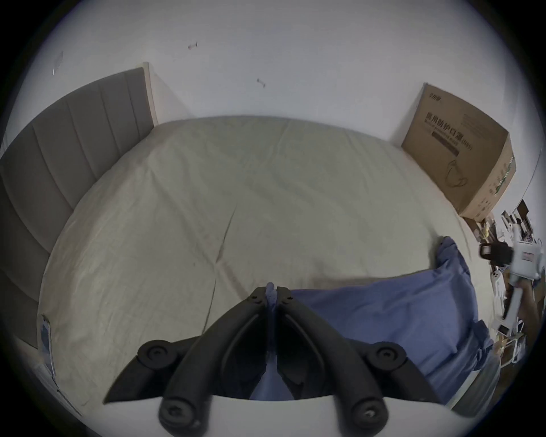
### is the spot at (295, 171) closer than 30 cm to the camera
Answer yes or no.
No.

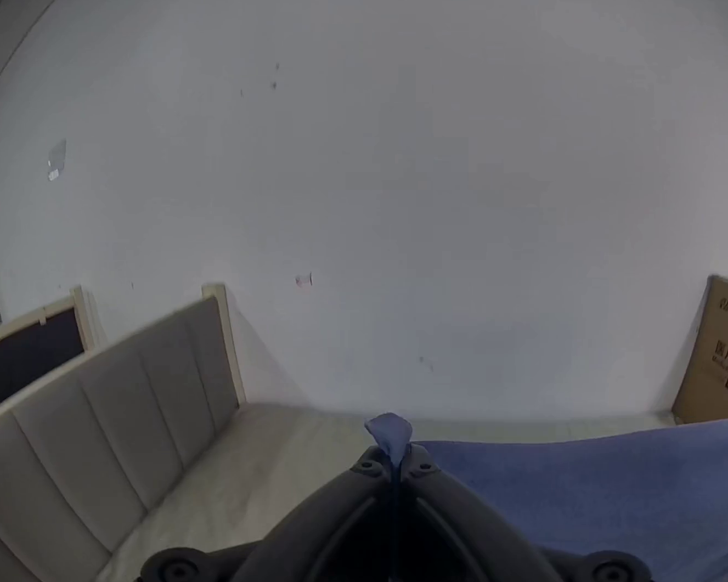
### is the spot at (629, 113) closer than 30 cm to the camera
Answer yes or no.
No.

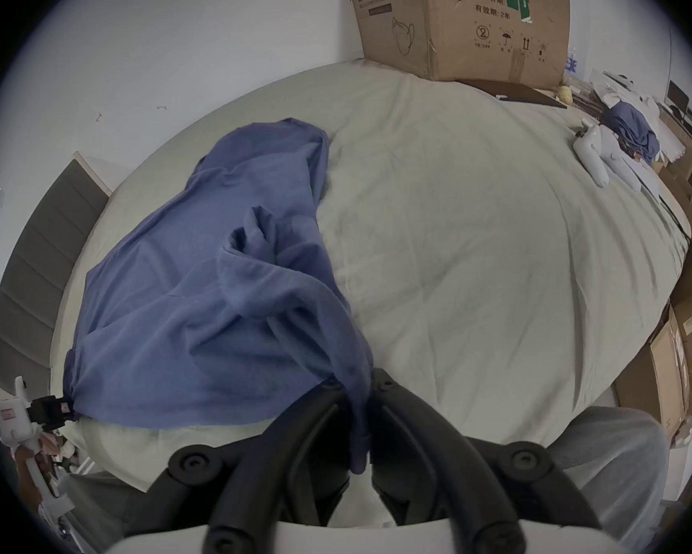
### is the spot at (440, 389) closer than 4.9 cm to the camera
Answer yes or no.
No.

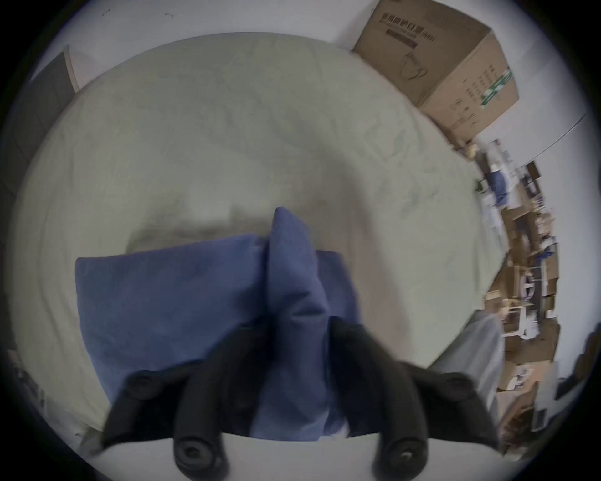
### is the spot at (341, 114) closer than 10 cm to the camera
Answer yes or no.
No.

